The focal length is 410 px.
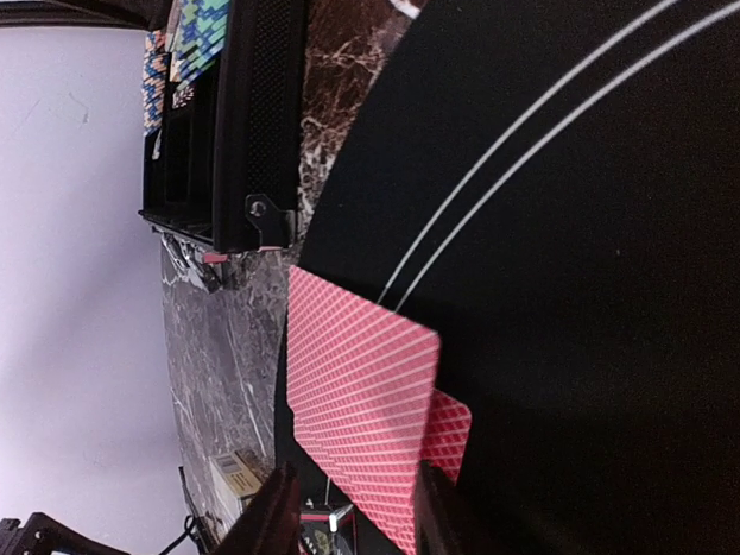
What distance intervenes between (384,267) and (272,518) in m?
0.070

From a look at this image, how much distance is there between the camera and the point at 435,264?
9.7 centimetres

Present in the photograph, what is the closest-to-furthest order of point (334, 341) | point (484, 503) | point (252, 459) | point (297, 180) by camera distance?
point (484, 503) < point (334, 341) < point (297, 180) < point (252, 459)

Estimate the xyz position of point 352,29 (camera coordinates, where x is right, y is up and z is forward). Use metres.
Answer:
(-0.005, 0.083, 0.120)

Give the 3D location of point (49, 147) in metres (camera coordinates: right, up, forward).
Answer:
(-0.427, 0.174, 0.407)

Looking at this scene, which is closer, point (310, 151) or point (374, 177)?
point (374, 177)

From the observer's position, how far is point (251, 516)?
0.219 feet

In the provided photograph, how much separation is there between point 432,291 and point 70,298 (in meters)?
0.560

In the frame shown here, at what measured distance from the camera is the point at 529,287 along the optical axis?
0.076m

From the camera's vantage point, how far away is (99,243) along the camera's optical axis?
0.472 metres

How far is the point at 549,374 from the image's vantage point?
0.240ft

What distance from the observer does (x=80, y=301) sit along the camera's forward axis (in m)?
0.466

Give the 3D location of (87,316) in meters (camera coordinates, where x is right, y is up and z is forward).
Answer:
(-0.396, -0.055, 0.475)

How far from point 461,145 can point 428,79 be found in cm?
2.1

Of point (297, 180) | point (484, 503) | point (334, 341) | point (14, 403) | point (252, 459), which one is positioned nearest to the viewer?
point (484, 503)

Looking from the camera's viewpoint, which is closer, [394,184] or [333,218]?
[394,184]

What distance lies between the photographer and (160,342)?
54.6 centimetres

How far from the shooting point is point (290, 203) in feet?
0.507

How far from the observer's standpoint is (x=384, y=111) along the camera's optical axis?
4.22 inches

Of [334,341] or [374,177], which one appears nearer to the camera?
[374,177]

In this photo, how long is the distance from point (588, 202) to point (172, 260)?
426mm

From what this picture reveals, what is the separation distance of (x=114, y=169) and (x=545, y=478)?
58.4cm

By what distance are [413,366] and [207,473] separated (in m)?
0.388
